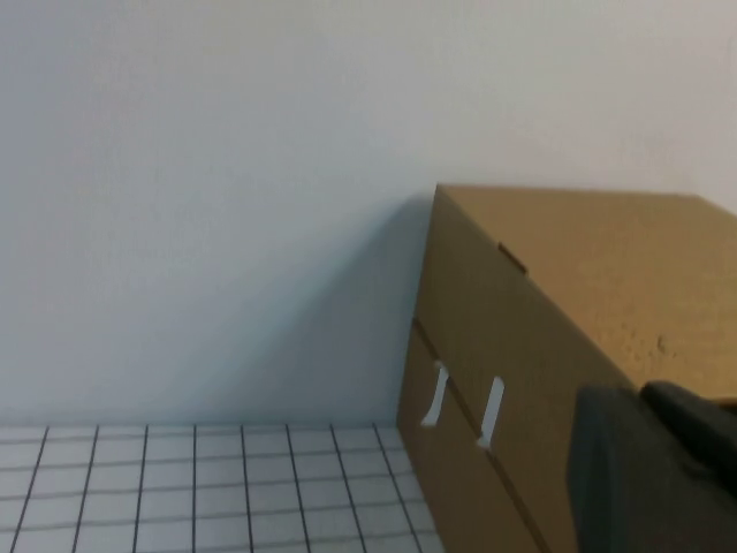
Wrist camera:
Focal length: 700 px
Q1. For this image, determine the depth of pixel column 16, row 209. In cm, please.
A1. Approximately 62.7 cm.

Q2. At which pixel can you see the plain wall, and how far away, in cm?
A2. column 232, row 173, 63.9 cm

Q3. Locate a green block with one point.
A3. I can't see the green block here.

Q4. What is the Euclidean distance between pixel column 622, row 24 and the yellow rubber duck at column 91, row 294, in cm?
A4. This image doesn't seem to have a yellow rubber duck in it.

